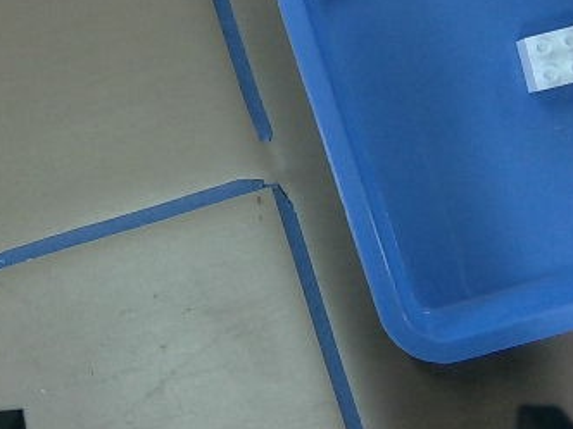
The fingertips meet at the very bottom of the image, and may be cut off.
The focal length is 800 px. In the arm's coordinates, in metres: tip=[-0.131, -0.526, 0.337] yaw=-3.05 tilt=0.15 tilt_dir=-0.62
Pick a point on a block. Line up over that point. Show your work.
Block: pixel (551, 57)
Where the gripper would land: (295, 215)
Gap right in the image: about 0.150 m
Gap up in the image: about 0.095 m
Image right, in the arm's axes = (cos(yaw), sin(yaw)) = (cos(-3.05), sin(-3.05)) = (-0.996, -0.091)
Image up, in the arm's axes = (-sin(yaw), cos(yaw)) = (0.091, -0.996)
Move = gap right * image right + gap up * image up = 0.150 * (-0.996, -0.091) + 0.095 * (0.091, -0.996) = (-0.141, -0.108) m
Target = tip + move = (-0.131, -0.526) + (-0.141, -0.108) = (-0.272, -0.634) m
Distance to move = sqrt((-0.141)^2 + (-0.108)^2) = 0.178 m
Lined up to begin with (within 0.02 m)? 0.178 >= 0.02, so no
